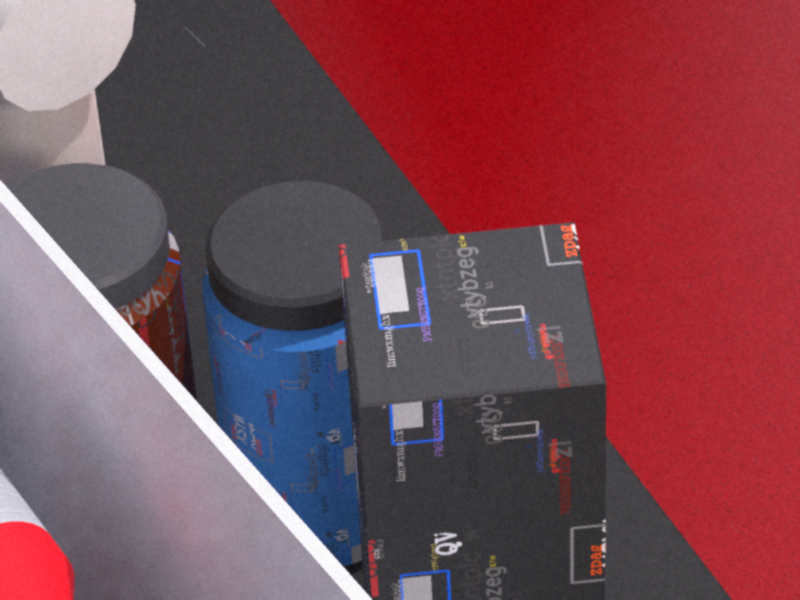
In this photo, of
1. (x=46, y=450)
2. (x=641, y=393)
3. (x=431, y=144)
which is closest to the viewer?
(x=46, y=450)

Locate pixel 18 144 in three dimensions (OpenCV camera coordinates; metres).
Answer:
(-0.132, -0.054, 1.094)

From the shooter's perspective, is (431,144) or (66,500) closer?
(66,500)

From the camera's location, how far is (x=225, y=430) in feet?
3.577

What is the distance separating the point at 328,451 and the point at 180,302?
75 mm

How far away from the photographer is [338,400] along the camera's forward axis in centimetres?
105.9

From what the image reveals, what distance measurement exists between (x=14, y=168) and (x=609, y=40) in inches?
50.53

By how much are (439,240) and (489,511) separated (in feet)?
0.273

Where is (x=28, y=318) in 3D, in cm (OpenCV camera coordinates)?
(-11.3, 0.6, 96.7)

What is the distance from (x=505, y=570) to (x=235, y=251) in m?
0.153

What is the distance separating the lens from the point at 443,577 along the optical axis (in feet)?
3.170

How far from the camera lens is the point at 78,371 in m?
0.946

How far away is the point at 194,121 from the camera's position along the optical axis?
51.14 inches

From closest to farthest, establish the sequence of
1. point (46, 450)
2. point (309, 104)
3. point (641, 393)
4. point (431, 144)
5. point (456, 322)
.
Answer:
point (456, 322)
point (46, 450)
point (309, 104)
point (641, 393)
point (431, 144)

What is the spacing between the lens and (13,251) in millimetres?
950

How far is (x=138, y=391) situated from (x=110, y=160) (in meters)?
0.391

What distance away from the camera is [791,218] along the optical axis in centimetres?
220.0

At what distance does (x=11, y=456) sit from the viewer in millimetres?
1053

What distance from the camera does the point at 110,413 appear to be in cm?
93.6

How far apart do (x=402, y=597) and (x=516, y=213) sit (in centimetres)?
125.6

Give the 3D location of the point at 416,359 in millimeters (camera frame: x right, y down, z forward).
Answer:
(5, 17, 923)

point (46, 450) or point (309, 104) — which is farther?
point (309, 104)
